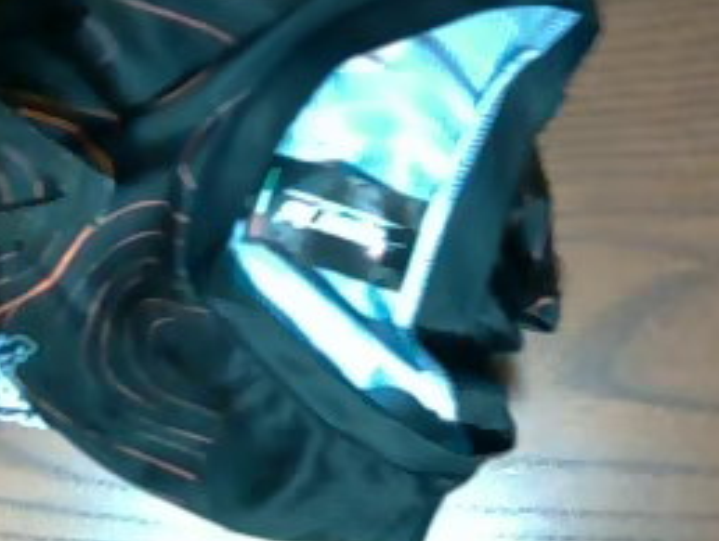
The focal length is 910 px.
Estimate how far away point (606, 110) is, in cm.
31.0
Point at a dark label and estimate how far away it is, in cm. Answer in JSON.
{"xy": [330, 216], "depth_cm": 28.8}
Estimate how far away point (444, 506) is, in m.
0.332
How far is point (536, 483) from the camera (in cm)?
32.6
